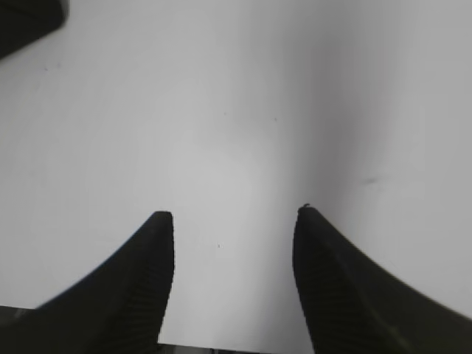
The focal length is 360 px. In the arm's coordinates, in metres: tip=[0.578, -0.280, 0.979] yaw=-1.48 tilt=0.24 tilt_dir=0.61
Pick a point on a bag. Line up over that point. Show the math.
Bag: pixel (26, 18)
Going straight down, the gripper lands at: (257, 145)
Offset right in the picture ≈ -0.153 m
Offset up in the picture ≈ 0.094 m
Picture right, in the arm's axes = (cos(yaw), sin(yaw)) = (cos(-1.48), sin(-1.48)) = (0.091, -0.996)
Picture up, in the arm's axes = (-sin(yaw), cos(yaw)) = (0.996, 0.091)
Move = offset right × picture right + offset up × picture up = -0.153 × (0.091, -0.996) + 0.094 × (0.996, 0.091) = (0.080, 0.161) m
Target = tip + move = (0.578, -0.280) + (0.080, 0.161) = (0.658, -0.119) m
Length of the move = √(0.080² + 0.161²) = 0.180 m
Lined up before the move (within 0.02 m)? 0.180 ≥ 0.02, so no
